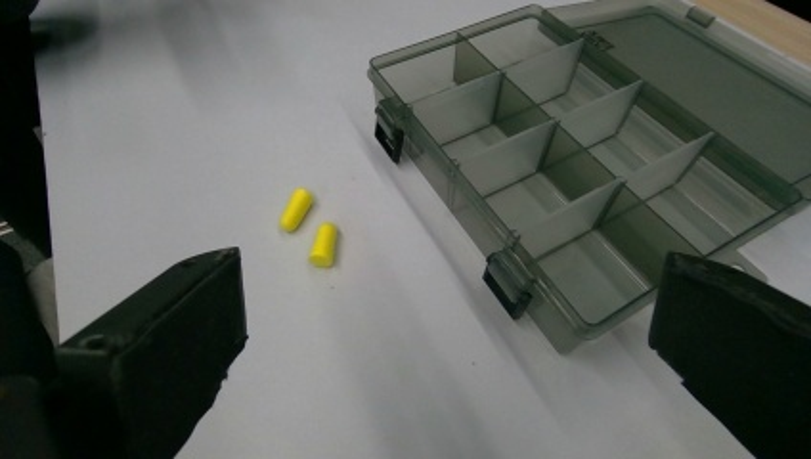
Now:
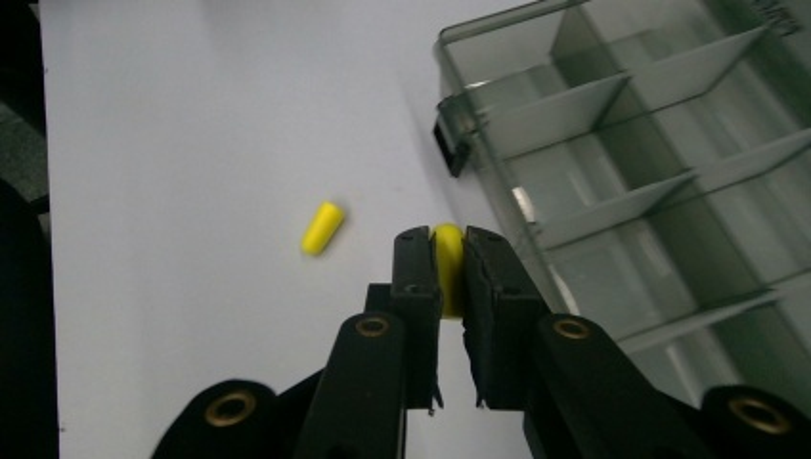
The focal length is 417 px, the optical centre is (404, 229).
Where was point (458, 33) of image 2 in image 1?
[384, 61]
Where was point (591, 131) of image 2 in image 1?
[492, 123]
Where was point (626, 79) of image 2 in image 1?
[503, 74]
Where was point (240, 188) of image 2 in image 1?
[223, 195]
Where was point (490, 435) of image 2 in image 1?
[452, 338]
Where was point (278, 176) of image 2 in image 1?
[255, 183]
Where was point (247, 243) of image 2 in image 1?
[233, 232]
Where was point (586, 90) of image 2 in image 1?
[477, 84]
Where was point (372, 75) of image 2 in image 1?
[323, 108]
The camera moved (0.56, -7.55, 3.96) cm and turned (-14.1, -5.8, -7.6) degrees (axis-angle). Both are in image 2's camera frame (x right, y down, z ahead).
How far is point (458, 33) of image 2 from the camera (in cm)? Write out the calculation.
Same point in image 1: (384, 61)
Lens distortion: small
Corrected for the turn = (384, 61) rotated by (14.1, 5.8, 7.6) degrees = (460, -73)
Parallax in y = -73 - 33 = -106 px
Pixels from centre = -73 - 229 = -302 px
Depth = (focal length * move down - pixels from centre * move ahead) / parallax = (417 * (-7.55) - (-302) * 3.96) / (-106) = (-3148.35 - (-1195.92)) / (-106) = -1952.43 / (-106) = 18.4 cm
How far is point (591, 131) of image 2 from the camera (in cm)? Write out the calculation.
Same point in image 1: (492, 123)
Lens distortion: small
Corrected for the turn = (492, 123) rotated by (14.1, 5.8, 7.6) degrees = (571, 17)
Parallax in y = 17 - 131 = -114 px
Pixels from centre = 17 - 229 = -212 px
Depth = (focal length * move down - pixels from centre * move ahead) / parallax = (417 * (-7.55) - (-212) * 3.96) / (-114) = (-3148.35 - (-839.52)) / (-114) = -2308.83 / (-114) = 20.3 cm
